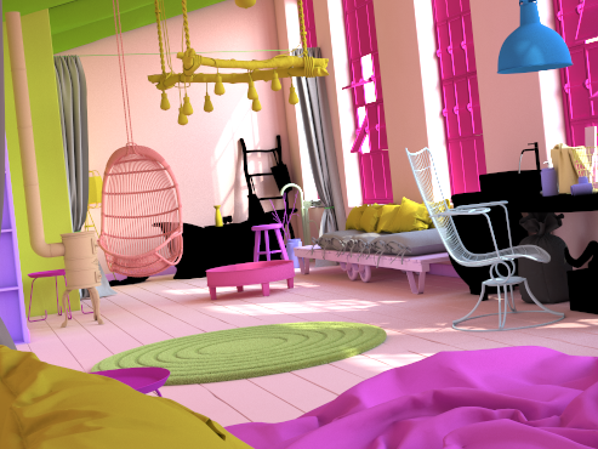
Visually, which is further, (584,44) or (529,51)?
(584,44)

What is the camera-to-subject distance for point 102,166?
14.6 meters

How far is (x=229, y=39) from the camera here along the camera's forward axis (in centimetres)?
1506

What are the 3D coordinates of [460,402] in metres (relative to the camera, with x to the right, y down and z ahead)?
(0.45, 0.50, 3.01)

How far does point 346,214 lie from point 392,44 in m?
2.72

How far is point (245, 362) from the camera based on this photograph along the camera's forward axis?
6465 mm

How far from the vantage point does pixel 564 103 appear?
8501 mm

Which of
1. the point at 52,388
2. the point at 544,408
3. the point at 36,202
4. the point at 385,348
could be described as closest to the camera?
the point at 52,388

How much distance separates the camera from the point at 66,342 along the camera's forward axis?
8788mm

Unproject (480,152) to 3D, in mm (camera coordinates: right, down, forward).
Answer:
(1722, -684, 10073)

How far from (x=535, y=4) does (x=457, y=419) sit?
4.94 meters

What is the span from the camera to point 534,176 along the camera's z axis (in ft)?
25.3

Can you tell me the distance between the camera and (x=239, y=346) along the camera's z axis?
7122 millimetres

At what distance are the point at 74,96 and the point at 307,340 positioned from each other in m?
6.50

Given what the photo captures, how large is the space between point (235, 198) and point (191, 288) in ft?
9.65

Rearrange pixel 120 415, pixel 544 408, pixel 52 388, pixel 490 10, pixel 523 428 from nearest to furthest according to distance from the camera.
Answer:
1. pixel 120 415
2. pixel 52 388
3. pixel 523 428
4. pixel 544 408
5. pixel 490 10

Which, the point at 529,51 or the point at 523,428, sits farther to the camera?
the point at 529,51

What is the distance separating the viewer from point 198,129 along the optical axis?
15.0 m

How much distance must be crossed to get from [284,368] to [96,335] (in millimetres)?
3179

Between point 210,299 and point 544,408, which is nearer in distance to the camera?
point 544,408

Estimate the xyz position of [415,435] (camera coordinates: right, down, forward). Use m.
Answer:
(0.30, 0.55, 2.80)

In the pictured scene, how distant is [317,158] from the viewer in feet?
43.9

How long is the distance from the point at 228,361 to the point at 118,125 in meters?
8.57
